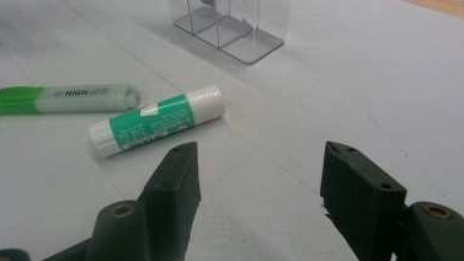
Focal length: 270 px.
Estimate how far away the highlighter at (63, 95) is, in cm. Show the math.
Real size ~ 2.2 cm
Edge pixels: (63, 86), (64, 112)
Size in pixels = sqrt((64 - 63)**2 + (112 - 86)**2) = 26 px
Depth = focal length * real size / size in pixels = 270 * 2.2 / 26 = 22.8 cm
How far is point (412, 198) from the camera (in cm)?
17.1
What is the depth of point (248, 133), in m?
0.207
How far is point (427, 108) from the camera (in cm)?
21.8
